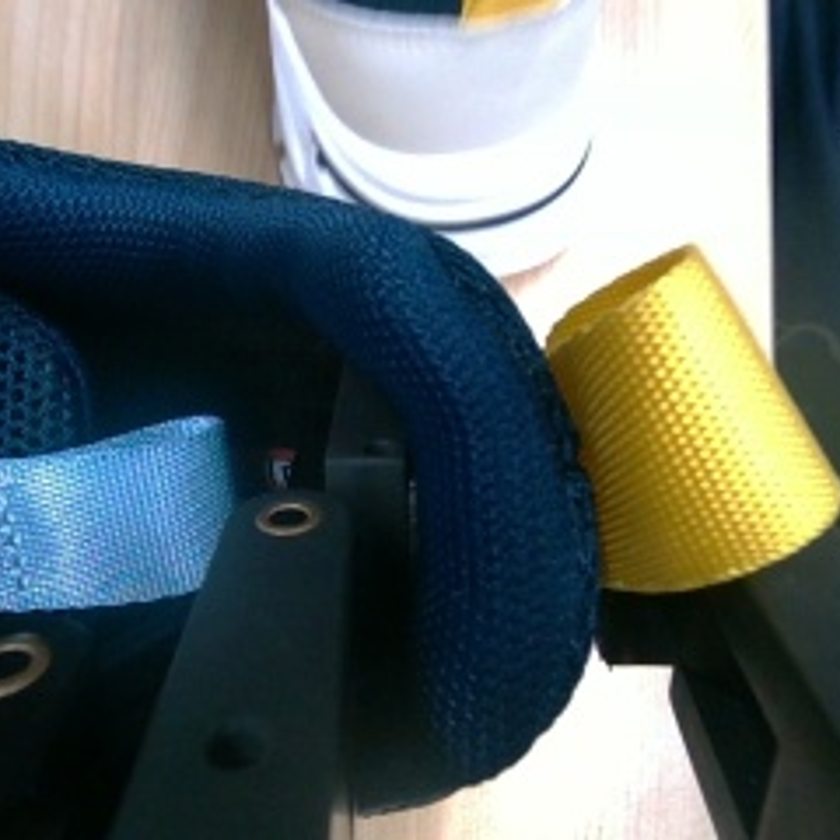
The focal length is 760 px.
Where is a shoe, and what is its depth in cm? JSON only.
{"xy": [432, 99], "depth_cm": 15.8}
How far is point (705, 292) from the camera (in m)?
0.076
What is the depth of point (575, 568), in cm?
7.5
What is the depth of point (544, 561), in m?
0.074
